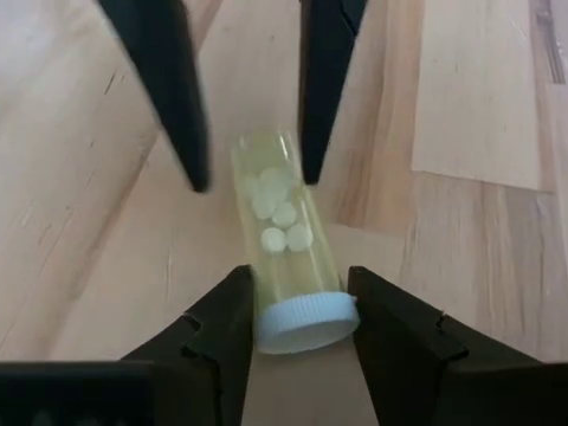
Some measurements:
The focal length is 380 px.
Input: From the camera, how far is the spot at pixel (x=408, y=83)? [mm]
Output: roughly 151 mm
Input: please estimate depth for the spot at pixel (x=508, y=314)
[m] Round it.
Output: roughly 0.11 m
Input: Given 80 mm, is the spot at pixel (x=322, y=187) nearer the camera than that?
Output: no
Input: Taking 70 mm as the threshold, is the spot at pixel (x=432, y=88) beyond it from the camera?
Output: yes
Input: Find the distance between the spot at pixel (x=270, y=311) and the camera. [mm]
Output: roughly 88 mm
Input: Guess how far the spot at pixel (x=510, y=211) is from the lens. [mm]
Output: roughly 122 mm
